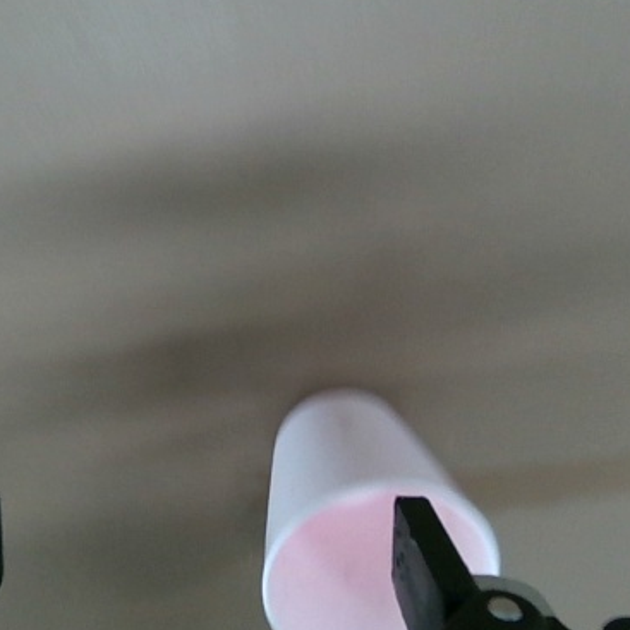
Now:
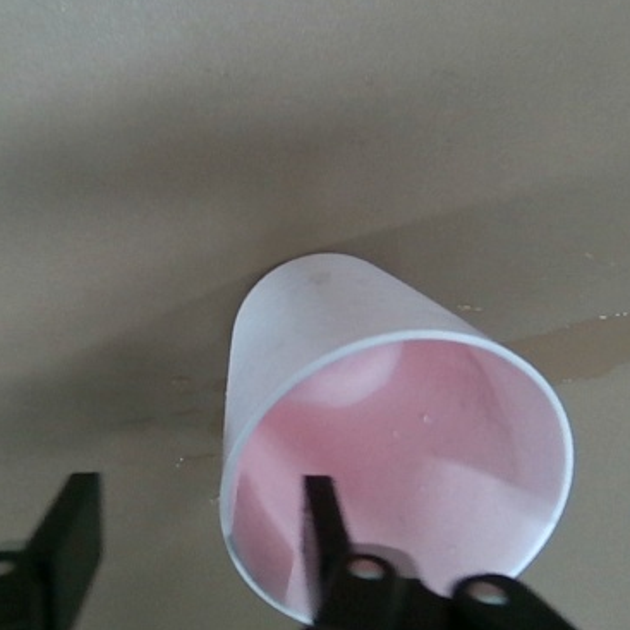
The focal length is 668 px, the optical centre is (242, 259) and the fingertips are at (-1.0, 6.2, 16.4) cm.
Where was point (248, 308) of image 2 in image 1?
[289, 427]
